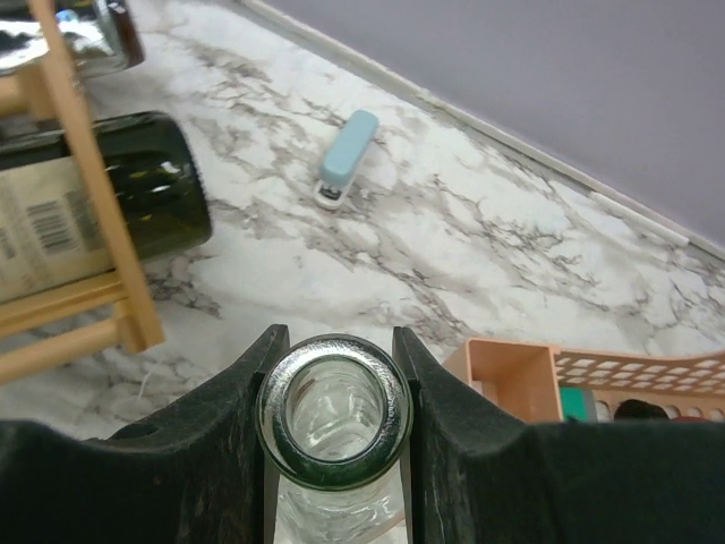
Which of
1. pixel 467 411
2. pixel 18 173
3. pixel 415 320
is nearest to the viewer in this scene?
pixel 467 411

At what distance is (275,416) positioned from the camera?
9.9 centimetres

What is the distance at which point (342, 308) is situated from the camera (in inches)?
16.63

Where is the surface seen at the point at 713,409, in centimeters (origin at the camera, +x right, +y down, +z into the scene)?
(32.2, 12.6, 44.4)

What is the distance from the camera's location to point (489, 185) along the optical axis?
1.726 feet

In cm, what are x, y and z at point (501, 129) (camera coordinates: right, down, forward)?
(16.2, -16.6, 57.2)

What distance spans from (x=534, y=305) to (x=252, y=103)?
1.147 feet

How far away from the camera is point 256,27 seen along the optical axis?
1.871 ft

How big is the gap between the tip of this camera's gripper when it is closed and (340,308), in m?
0.274

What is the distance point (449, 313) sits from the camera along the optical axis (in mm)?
442

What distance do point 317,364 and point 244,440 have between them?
0.024 meters

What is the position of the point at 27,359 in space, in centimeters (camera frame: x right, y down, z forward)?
(-14.1, 3.7, 20.6)

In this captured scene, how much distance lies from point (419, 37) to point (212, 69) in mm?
227

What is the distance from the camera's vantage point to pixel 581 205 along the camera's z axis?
0.539m

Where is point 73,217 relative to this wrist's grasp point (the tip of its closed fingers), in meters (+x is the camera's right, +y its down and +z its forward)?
(-0.126, -0.045, 0.072)

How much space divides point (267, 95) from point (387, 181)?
0.525 feet

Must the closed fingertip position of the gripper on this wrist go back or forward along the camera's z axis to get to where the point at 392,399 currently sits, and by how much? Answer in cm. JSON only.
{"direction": "back", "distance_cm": 4.8}

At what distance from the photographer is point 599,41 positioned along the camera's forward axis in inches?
18.04

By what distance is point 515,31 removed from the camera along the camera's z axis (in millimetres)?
486

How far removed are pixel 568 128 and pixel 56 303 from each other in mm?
516

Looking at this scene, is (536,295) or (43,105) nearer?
(43,105)

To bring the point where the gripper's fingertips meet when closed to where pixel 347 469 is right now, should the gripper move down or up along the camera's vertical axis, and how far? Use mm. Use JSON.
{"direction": "down", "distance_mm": 18}

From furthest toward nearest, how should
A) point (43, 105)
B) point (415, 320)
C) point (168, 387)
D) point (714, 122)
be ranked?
point (714, 122), point (415, 320), point (168, 387), point (43, 105)

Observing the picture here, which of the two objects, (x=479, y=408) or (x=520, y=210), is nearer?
(x=479, y=408)

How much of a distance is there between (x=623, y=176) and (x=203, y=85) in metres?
0.473

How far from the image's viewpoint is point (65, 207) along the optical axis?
0.219 meters

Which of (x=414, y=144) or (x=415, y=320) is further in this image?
(x=414, y=144)
